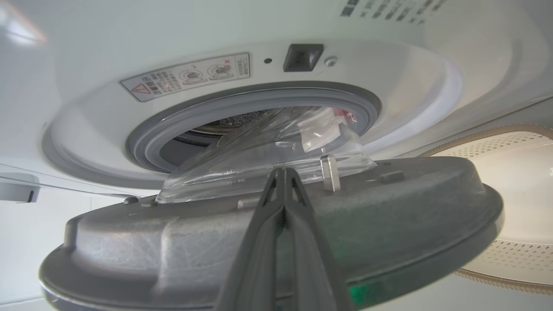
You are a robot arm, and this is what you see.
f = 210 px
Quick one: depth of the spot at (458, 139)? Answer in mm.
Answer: About 334 mm
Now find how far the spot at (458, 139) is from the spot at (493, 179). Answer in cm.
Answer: About 15.4 cm
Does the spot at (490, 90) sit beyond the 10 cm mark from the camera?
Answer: Yes
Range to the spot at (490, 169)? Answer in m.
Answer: About 0.397 m
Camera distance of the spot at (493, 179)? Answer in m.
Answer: About 0.394 m
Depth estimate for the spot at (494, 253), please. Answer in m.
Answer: About 0.374 m
